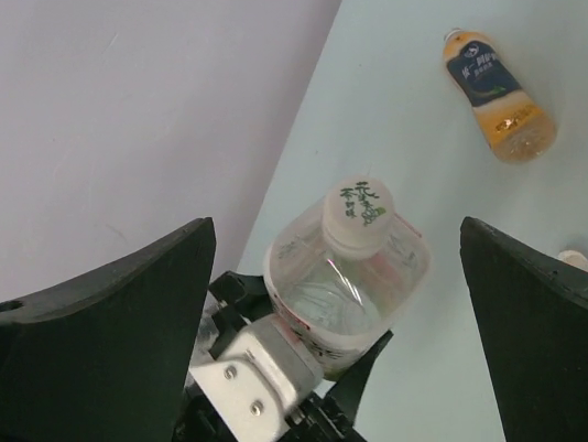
Prompt: Is it true that the white cap near 358,207 is closer to the camera than the bottle near 519,132?
Response: yes

Prompt: Sliding the bottle near 519,132 straight sideways in the image until it meets the white cap near 358,207, which direction would it travel: left or right?
Response: left

Prompt: Facing the lens head-on, would the bottle near 519,132 be off to your left or right?
Response: left

